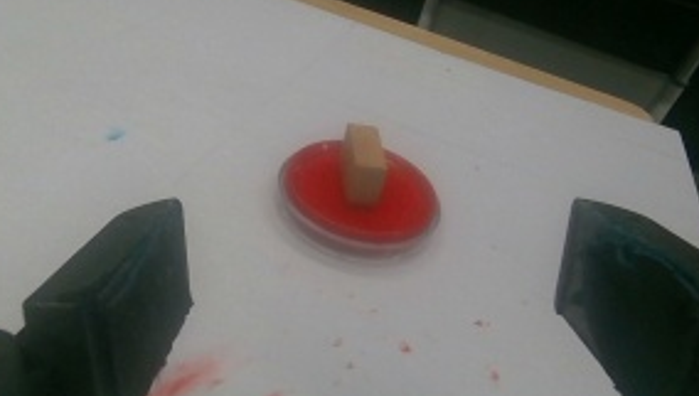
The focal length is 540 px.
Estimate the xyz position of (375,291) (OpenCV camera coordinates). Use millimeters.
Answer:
(11, 40, 230)

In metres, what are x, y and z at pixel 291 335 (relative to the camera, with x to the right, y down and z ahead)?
(-0.022, 0.053, 0.202)

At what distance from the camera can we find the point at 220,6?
17.19 inches

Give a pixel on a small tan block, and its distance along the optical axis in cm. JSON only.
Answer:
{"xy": [365, 163], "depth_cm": 23.4}

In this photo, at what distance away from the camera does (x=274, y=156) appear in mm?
290

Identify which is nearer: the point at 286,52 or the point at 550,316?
the point at 550,316

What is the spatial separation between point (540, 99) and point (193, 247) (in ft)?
1.05

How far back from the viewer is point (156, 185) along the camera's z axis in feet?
0.82

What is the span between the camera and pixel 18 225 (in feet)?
0.69

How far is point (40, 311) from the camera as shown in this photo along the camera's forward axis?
62 millimetres

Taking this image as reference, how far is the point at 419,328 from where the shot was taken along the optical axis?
0.22 metres

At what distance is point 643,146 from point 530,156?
11.9 cm

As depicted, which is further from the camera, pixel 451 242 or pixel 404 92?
pixel 404 92

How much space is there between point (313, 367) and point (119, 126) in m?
0.17

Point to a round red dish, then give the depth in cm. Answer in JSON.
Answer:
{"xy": [407, 212], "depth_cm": 25.2}

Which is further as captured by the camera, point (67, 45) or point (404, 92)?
point (404, 92)

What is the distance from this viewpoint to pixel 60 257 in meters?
0.20

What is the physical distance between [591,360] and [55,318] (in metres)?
0.22

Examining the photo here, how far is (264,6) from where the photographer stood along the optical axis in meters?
0.46
